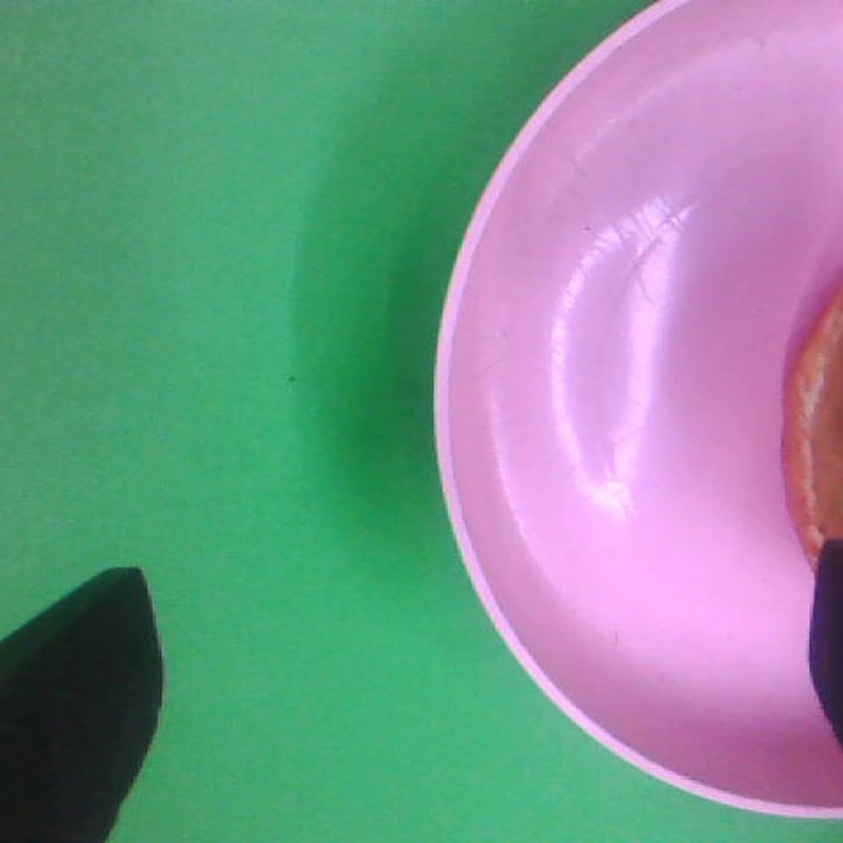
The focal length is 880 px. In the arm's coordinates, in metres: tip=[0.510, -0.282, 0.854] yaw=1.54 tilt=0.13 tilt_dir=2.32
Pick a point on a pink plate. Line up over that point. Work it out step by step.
Pink plate: at (734, 150)
Going straight down, the gripper lands at: (423, 406)
Error right in the picture ≈ 0.074 m
Error up in the picture ≈ 0.061 m
Picture right, in the arm's axes = (cos(yaw), sin(yaw)) = (cos(1.54), sin(1.54)) = (0.031, 1.000)
Picture up, in the arm's axes = (-sin(yaw), cos(yaw)) = (-1.000, 0.031)
Move = error right × picture right + error up × picture up = 0.074 × (0.031, 1.000) + 0.061 × (-1.000, 0.031) = (-0.059, 0.076) m
Target = tip + move = (0.510, -0.282) + (-0.059, 0.076) = (0.451, -0.206) m
Length of the move = √((-0.059)² + 0.076²) = 0.096 m
Lined up before moving (within 0.02 m)? 0.096 ≥ 0.02, so no
